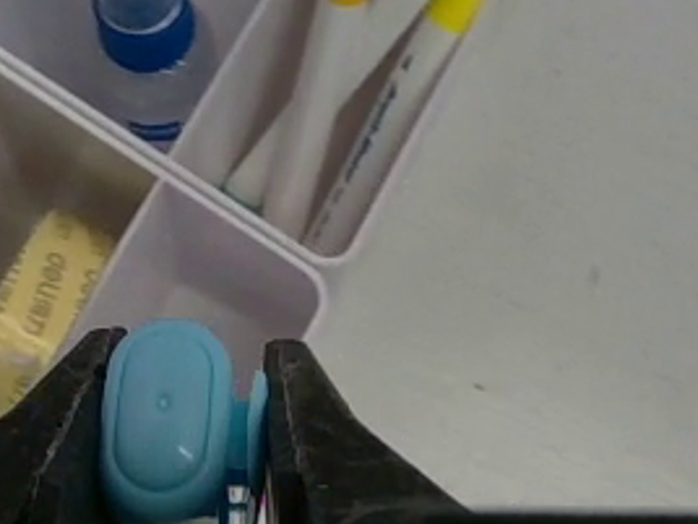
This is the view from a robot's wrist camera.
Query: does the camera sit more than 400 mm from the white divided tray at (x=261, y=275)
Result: no
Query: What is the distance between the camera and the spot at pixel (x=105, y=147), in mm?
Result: 232
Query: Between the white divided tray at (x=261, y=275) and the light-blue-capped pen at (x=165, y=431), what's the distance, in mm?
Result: 154
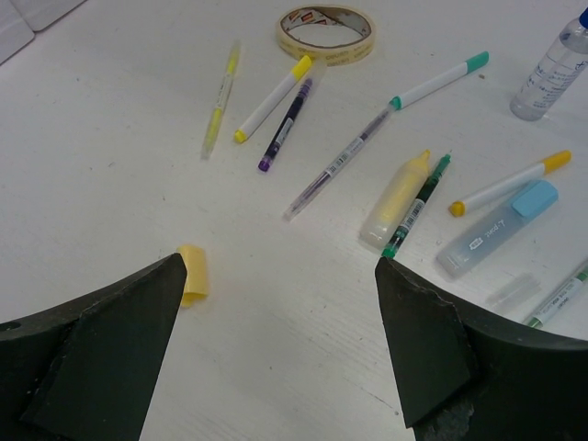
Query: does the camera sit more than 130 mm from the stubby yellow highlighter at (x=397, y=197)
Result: yes
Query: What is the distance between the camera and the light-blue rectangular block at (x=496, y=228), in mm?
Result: 279
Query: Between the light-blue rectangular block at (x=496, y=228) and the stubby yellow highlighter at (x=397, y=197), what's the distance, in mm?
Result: 79
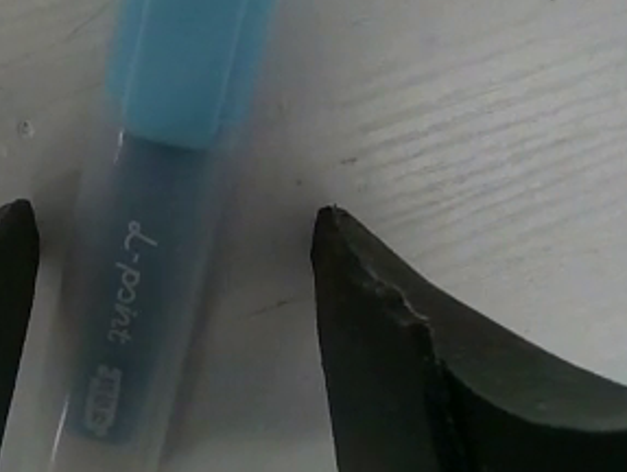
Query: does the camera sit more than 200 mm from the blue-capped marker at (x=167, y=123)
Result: no
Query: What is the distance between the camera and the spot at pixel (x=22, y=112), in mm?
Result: 140
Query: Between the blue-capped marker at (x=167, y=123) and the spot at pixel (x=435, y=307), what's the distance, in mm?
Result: 50
